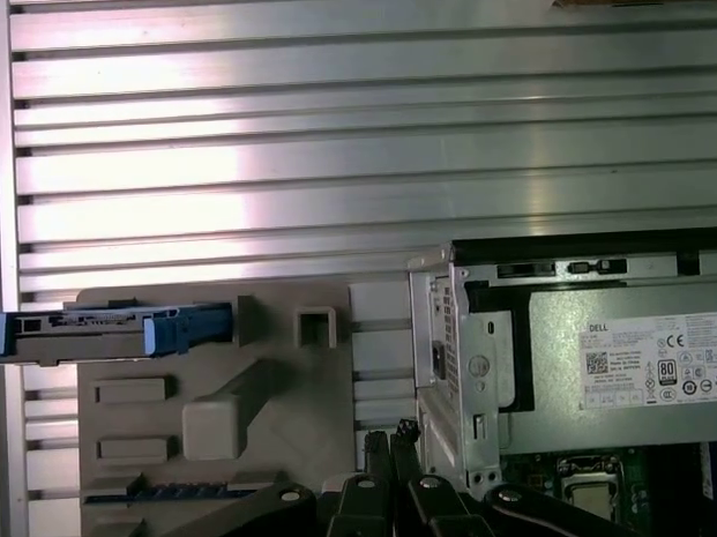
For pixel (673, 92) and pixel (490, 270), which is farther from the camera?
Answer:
Pixel (673, 92) is the more distant one.
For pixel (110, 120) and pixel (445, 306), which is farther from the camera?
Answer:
Pixel (110, 120) is the more distant one.
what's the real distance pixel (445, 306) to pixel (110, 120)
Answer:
Approximately 30.9 centimeters.
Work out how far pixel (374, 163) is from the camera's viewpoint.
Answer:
Roughly 37.6 centimeters.
